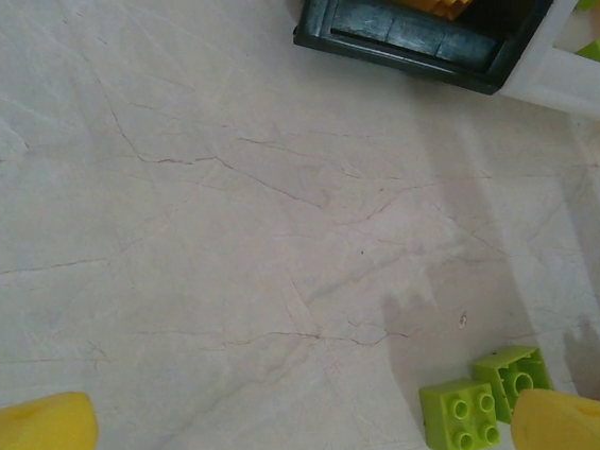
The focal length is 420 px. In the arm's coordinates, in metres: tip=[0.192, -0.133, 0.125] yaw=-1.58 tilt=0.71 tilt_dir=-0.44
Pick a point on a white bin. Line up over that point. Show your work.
White bin: at (554, 79)
Spot straight below the gripper: (222, 370)
Error right in the picture ≈ 0.173 m
Error up in the picture ≈ 0.156 m
Picture right, in the arm's axes = (cos(yaw), sin(yaw)) = (cos(-1.58), sin(-1.58)) = (-0.009, -1.000)
Picture up, in the arm's axes = (-sin(yaw), cos(yaw)) = (1.000, -0.009)
Move = error right × picture right + error up × picture up = 0.173 × (-0.009, -1.000) + 0.156 × (1.000, -0.009) = (0.154, -0.174) m
New position = tip + move = (0.192, -0.133) + (0.154, -0.174) = (0.346, -0.307) m
Distance to move = √(0.154² + (-0.174)²) = 0.232 m
Lined up before moving (within 0.02 m)? 0.232 ≥ 0.02, so no
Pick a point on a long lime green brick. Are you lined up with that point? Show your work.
Long lime green brick: at (514, 370)
Spot straight below the gripper: (222, 370)
Error right in the picture ≈ 0.152 m
Error up in the picture ≈ -0.004 m
Picture right, in the arm's axes = (cos(yaw), sin(yaw)) = (cos(-1.58), sin(-1.58)) = (-0.009, -1.000)
Picture up, in the arm's axes = (-sin(yaw), cos(yaw)) = (1.000, -0.009)
Move = error right × picture right + error up × picture up = 0.152 × (-0.009, -1.000) + (-0.004) × (1.000, -0.009) = (-0.005, -0.152) m
New position = tip + move = (0.192, -0.133) + (-0.005, -0.152) = (0.187, -0.285) m
Distance to move = √((-0.005)² + (-0.152)²) = 0.152 m
Lined up (within 0.02 m)? 0.152 ≥ 0.02, so no
